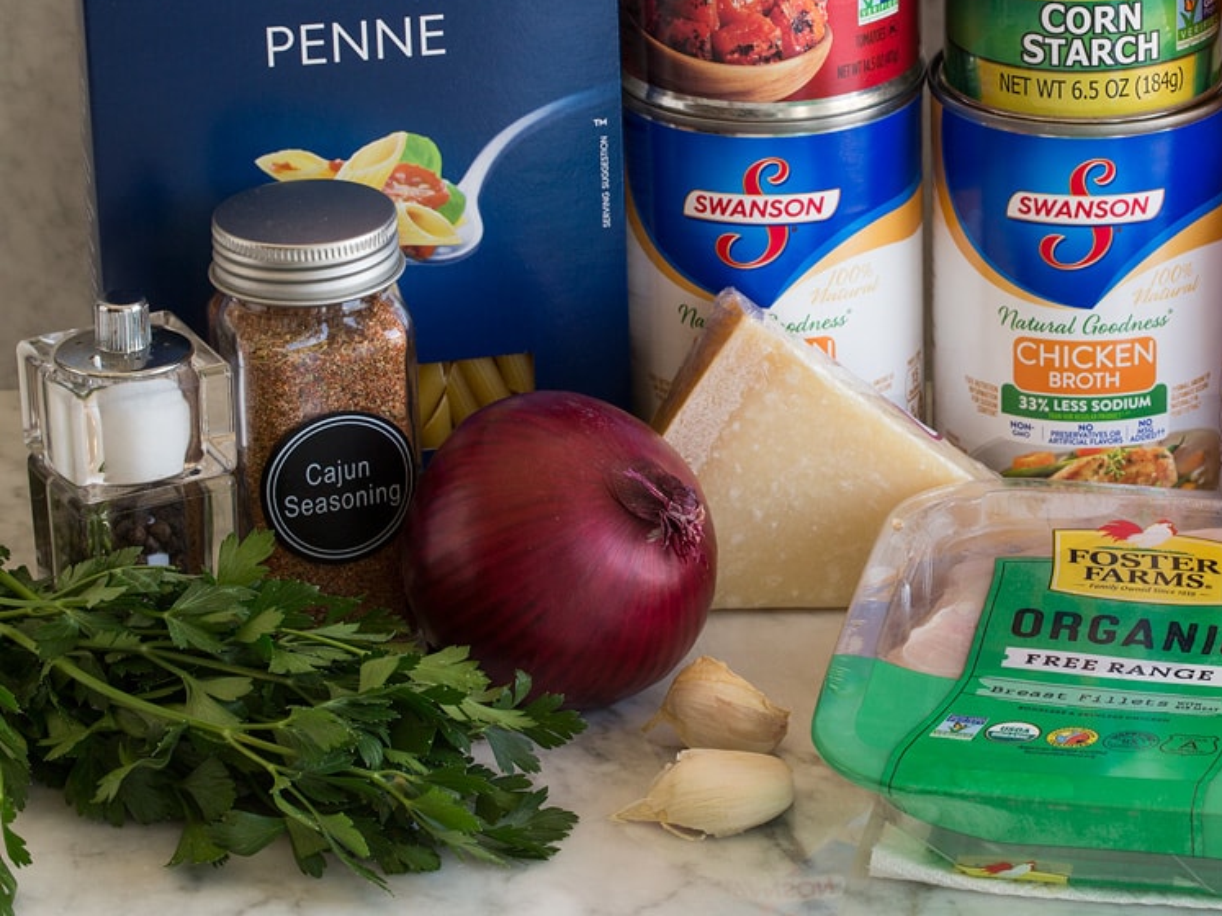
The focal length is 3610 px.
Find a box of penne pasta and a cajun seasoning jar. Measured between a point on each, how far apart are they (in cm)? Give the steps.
Box of penne pasta: at (367, 31), depth ≈ 83.4 cm
Cajun seasoning jar: at (321, 377), depth ≈ 81.5 cm
Difference in the image plane ≈ 8.0 cm
Depth difference = 83.4 − 81.5 = 1.9 cm
Distance = √(difference in the image plane² + depth difference²) = √(8.0² + 1.9²) = 8.2 cm
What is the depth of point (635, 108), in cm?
87.1
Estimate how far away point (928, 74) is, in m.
0.894
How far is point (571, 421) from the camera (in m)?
0.815
